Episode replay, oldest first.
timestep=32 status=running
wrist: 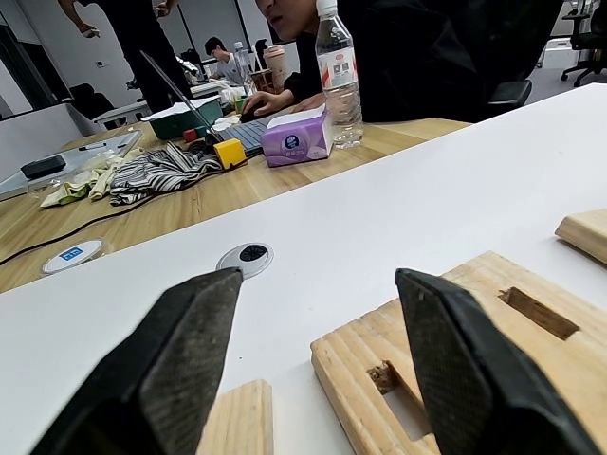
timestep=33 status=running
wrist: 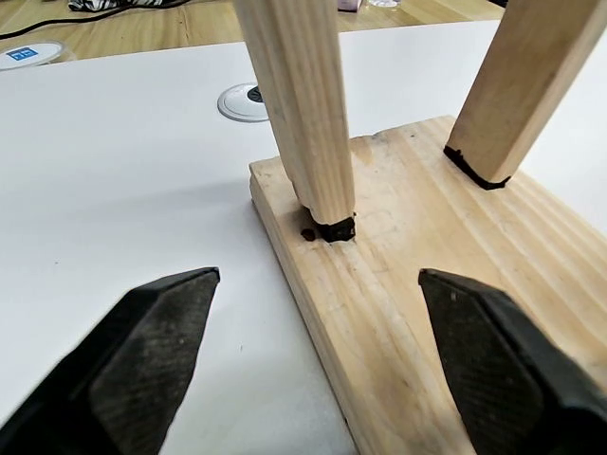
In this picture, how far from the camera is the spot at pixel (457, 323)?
73 mm
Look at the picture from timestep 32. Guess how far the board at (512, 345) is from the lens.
59 mm
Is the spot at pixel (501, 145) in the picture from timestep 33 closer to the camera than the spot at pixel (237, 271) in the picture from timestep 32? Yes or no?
No
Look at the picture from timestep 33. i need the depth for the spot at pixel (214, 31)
379 mm
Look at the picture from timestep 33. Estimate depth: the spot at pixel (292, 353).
124 mm
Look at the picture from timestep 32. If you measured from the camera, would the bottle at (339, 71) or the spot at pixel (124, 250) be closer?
The spot at pixel (124, 250)
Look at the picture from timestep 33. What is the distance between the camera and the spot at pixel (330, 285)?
116 mm
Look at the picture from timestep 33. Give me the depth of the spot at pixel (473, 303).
66 mm
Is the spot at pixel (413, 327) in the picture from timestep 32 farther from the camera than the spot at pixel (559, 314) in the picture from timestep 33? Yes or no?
No
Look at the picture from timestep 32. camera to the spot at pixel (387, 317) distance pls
167 mm
